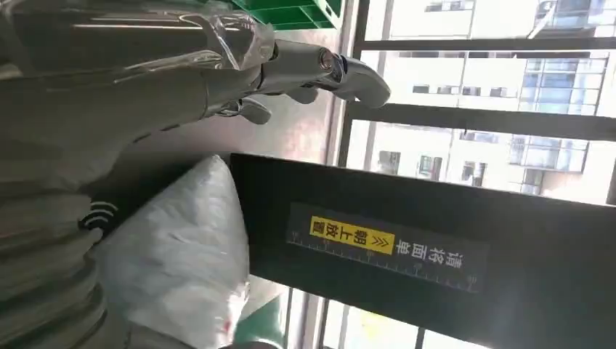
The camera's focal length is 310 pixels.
Operator: Guess how far pixel [333, 291] is from the lens. I need it in centimeters.
Robot: 34.3 centimeters
Operator: Based on this photo, what's the distance between pixel [464, 274] and pixel [333, 291] (centimeters)?
Robot: 13.6 centimeters
Operator: How much distance separates the camera from pixel [310, 237] (centimeters)?
Robot: 35.3 centimeters
Operator: In the actual world, pixel [310, 237] is how far from pixel [394, 198] (centimeters)?
Robot: 10.4 centimeters
